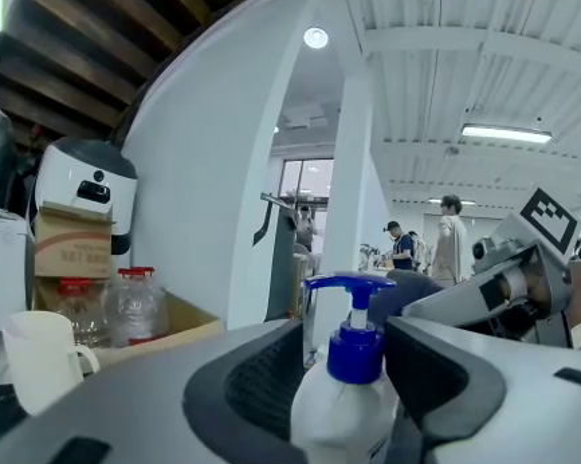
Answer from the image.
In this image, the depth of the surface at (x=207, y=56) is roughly 118.4 cm.
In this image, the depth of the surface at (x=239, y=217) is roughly 73.6 cm.
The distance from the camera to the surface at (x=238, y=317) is 74.8 cm.
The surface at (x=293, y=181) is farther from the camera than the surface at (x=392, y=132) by 254.9 cm.
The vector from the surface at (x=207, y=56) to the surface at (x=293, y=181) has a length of 398.9 cm.
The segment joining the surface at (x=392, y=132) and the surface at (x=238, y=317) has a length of 307.1 cm.
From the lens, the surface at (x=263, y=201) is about 123.0 cm away.
